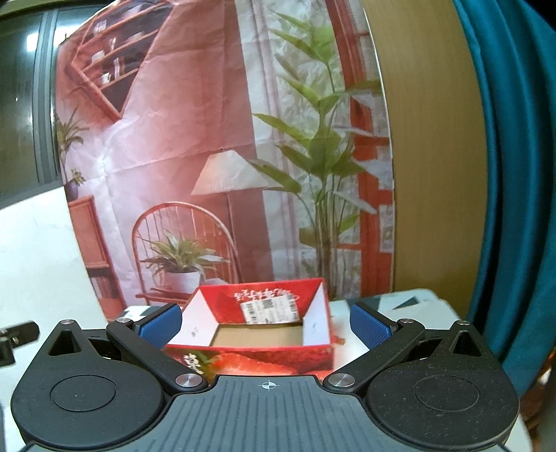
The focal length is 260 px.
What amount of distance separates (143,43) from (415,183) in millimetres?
983

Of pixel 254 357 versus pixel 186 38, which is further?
pixel 186 38

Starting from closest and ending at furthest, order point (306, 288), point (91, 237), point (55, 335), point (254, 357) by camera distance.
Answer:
point (55, 335), point (254, 357), point (306, 288), point (91, 237)

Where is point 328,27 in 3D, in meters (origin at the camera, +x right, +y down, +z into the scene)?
(0.183, -0.631, 0.546)

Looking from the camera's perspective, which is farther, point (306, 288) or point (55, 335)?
point (306, 288)

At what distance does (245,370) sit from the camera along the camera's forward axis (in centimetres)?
40.1

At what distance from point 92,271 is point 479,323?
144.1cm

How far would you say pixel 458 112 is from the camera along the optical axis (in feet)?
1.513

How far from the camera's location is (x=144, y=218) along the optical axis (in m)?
0.840

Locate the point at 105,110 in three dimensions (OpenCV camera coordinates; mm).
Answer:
(-583, -483, 718)

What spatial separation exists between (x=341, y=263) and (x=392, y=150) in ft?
1.249

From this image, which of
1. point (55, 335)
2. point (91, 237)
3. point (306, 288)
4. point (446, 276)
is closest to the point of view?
point (55, 335)

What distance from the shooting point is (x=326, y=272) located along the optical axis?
80.6 cm

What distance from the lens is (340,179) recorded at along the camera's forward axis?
2.311 ft

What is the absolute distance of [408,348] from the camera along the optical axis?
0.070 m

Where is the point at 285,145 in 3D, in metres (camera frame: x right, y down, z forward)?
(0.054, -0.276, 0.697)

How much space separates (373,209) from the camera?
2.347ft

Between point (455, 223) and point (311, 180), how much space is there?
436mm

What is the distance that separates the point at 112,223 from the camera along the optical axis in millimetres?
864

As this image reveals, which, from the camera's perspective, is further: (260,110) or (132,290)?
(132,290)

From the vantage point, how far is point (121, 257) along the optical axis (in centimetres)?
91.0

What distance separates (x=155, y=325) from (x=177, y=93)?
0.794 meters

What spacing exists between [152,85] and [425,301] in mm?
1056
